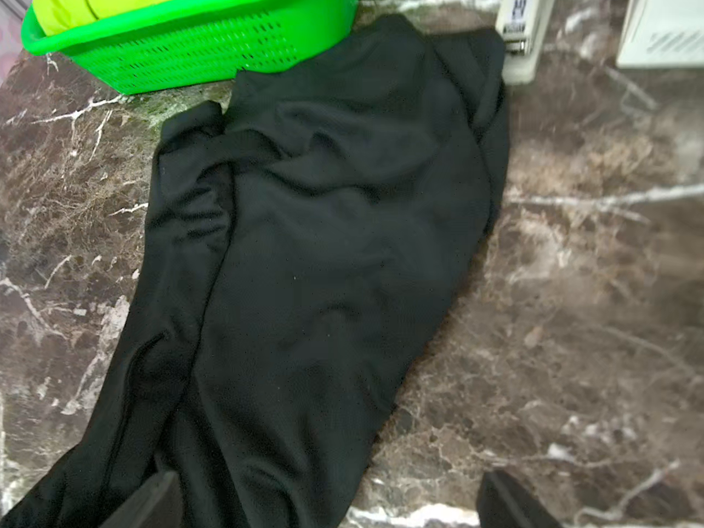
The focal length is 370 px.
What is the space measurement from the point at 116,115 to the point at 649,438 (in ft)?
1.829

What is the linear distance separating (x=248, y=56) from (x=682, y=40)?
31.3cm

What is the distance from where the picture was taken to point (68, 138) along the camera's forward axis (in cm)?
45.5

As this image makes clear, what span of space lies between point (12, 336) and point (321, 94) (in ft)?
1.254

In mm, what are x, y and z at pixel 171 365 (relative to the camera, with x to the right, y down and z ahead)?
(-132, 70, 256)

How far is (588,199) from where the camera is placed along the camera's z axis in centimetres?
23.6

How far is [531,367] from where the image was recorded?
0.209 metres

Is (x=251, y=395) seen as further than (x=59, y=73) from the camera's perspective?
No

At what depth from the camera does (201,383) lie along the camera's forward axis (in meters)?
0.250

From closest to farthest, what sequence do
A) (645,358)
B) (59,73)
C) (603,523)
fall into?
(603,523) < (645,358) < (59,73)

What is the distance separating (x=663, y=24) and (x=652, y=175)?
0.081m

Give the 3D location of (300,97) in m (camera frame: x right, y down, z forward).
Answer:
(-0.044, -0.129, 0.313)

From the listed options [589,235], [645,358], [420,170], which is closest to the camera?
[645,358]

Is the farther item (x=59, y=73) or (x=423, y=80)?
(x=59, y=73)

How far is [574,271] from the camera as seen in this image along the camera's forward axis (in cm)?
22.2

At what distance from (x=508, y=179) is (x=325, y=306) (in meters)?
0.145

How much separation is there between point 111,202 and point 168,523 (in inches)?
15.29

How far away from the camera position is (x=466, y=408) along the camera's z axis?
210 mm

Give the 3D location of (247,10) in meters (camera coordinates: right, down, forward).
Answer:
(-0.083, -0.183, 0.291)

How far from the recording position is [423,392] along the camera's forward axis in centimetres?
22.0

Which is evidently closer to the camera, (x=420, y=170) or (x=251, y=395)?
(x=251, y=395)

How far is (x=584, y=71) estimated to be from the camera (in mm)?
270

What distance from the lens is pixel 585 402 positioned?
0.196 m
